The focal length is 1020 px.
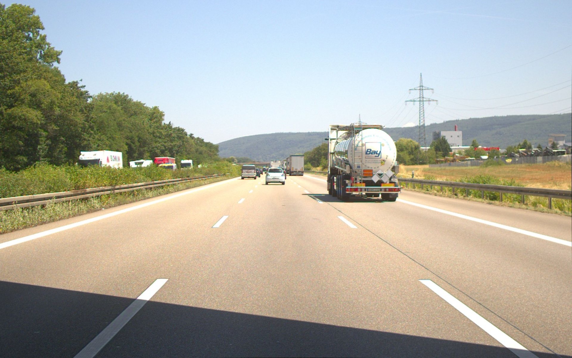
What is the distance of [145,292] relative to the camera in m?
12.2

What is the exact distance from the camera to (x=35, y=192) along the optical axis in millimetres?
27490

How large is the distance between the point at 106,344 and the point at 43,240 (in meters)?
11.9

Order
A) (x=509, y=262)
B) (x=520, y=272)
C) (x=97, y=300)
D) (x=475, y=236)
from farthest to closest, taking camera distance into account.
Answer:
1. (x=475, y=236)
2. (x=509, y=262)
3. (x=520, y=272)
4. (x=97, y=300)

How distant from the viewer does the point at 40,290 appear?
1222cm

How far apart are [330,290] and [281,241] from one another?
317 inches

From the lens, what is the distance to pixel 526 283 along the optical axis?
44.1 feet

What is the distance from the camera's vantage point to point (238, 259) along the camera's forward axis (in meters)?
16.8

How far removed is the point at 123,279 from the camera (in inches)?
530

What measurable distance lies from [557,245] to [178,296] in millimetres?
10301

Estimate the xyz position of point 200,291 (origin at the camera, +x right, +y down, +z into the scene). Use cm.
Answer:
(-102, 139, 1235)

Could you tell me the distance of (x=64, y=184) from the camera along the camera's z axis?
32617 millimetres

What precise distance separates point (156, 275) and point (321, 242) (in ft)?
20.8

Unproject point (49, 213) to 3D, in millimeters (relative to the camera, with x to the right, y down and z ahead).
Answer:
(-6138, 979, 26718)

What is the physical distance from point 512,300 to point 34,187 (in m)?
18.5

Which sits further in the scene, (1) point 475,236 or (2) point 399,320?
(1) point 475,236

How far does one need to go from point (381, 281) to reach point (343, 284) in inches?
22.9

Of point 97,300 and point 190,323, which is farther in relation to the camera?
point 97,300

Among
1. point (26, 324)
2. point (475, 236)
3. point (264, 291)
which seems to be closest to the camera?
point (26, 324)

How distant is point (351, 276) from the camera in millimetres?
14140

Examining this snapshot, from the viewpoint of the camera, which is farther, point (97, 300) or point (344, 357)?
point (97, 300)

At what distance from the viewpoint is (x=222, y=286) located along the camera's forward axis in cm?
1279

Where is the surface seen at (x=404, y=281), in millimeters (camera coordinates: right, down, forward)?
(1614, 1417, 13716)
